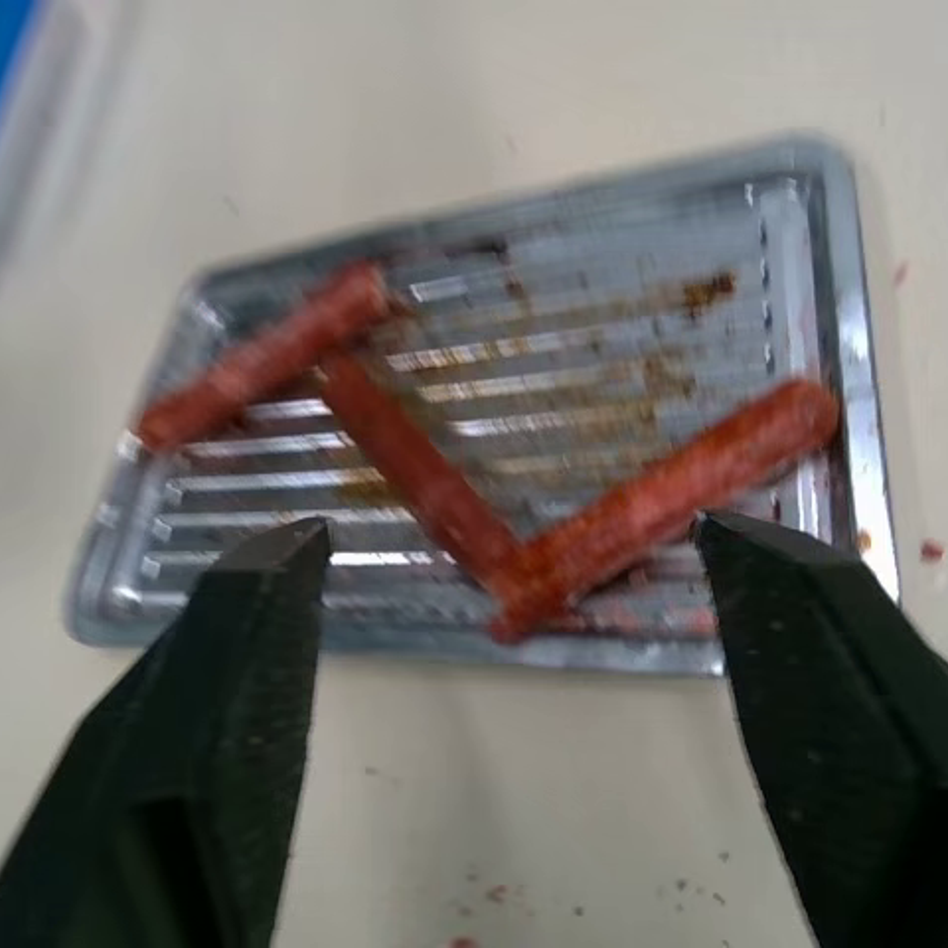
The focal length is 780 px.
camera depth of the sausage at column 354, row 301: 25.0 cm
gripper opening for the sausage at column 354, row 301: 1.9 cm
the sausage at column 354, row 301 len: 9.5 cm
